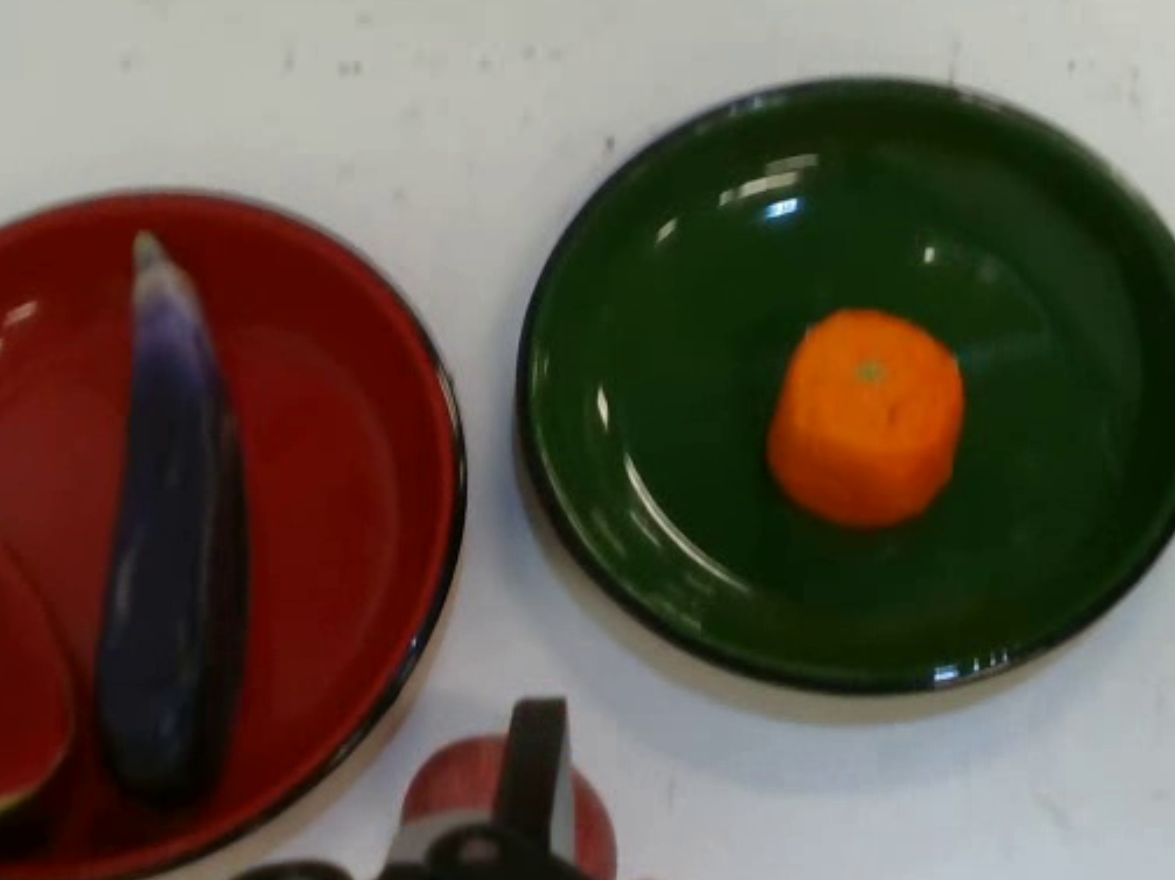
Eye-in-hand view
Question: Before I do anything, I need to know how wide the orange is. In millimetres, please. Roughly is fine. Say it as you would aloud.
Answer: Fifty-seven millimetres

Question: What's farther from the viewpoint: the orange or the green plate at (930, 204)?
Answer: The green plate

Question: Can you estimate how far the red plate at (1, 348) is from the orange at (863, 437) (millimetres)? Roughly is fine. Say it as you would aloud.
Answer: Three hundred twenty millimetres

